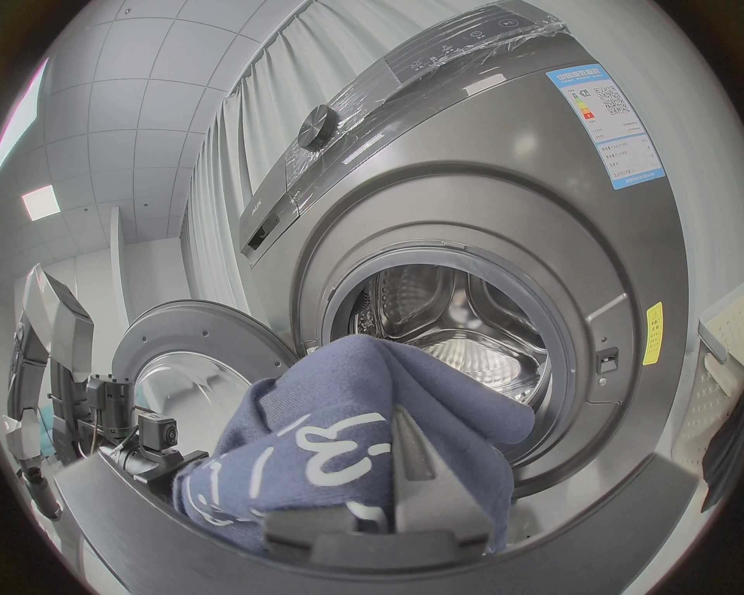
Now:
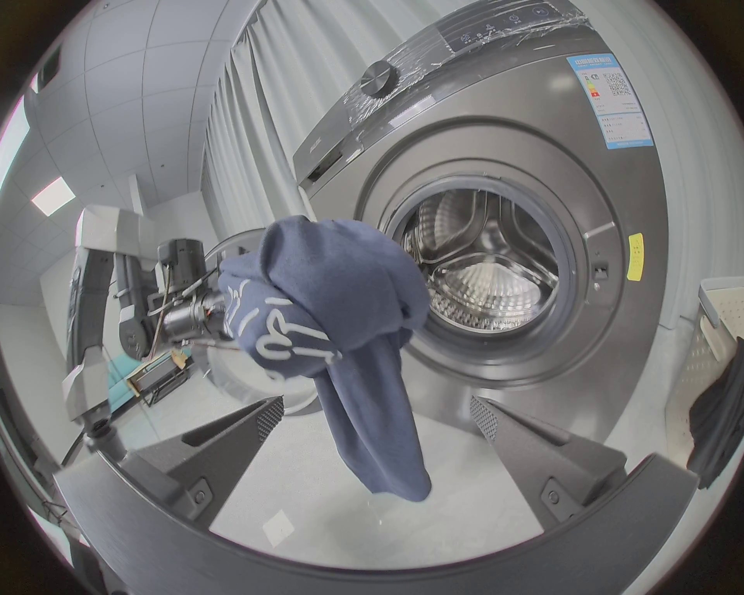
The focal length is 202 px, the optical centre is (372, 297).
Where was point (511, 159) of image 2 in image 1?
[480, 219]
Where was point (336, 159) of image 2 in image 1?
[274, 223]
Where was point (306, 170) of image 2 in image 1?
[247, 235]
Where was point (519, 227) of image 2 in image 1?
[491, 296]
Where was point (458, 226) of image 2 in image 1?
[424, 297]
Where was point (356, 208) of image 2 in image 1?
[293, 284]
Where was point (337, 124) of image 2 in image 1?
[276, 184]
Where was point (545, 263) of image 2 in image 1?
[522, 334]
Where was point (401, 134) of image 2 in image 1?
[339, 193]
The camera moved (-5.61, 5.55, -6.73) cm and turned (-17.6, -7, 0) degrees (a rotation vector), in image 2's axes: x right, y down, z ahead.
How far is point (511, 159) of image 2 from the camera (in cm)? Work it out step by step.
Match in image 1: (480, 219)
Lens distortion: too large to triangulate
Estimated depth ~ 18.3 cm
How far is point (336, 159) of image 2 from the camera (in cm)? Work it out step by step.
Match in image 1: (274, 223)
Lens distortion: too large to triangulate
Estimated depth ~ 33.7 cm
